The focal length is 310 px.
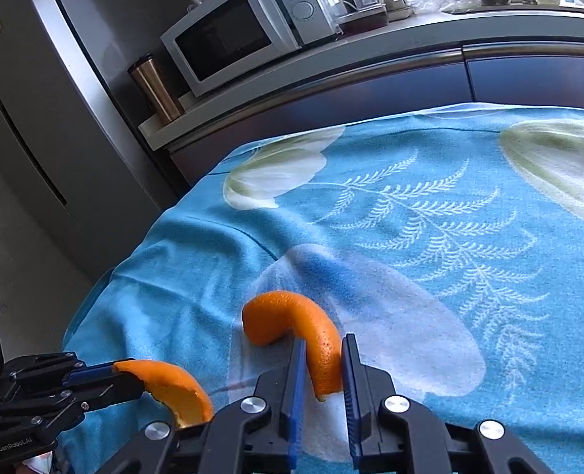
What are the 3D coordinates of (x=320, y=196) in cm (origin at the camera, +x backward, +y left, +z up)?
(-26.1, -2.4, 3.4)

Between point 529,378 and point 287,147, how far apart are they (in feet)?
1.130

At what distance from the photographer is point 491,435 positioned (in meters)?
0.053

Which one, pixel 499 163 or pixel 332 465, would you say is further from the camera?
pixel 499 163

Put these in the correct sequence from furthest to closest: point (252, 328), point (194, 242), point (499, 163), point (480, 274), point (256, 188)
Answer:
point (256, 188) > point (194, 242) > point (499, 163) > point (252, 328) > point (480, 274)

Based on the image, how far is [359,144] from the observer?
29.6cm

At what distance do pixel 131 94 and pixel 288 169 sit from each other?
68.6 cm

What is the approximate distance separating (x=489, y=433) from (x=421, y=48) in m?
0.563

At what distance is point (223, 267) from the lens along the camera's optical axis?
24.9 cm

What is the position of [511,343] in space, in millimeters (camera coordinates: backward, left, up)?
(-103, -94, -44)

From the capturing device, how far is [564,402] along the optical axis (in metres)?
0.072

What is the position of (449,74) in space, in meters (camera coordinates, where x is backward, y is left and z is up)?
(-0.439, -0.262, 0.294)

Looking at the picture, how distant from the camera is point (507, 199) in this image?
0.536 feet

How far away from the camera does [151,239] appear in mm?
372

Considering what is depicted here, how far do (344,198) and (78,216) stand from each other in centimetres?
114.1

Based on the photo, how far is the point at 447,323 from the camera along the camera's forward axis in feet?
0.419

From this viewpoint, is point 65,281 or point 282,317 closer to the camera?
point 282,317

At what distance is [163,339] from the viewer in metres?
0.214

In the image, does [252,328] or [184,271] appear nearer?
[252,328]

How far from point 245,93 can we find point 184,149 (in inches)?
9.68

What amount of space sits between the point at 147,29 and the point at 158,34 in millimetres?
51

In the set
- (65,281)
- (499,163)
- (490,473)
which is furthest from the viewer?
(65,281)

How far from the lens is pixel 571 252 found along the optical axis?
115 mm
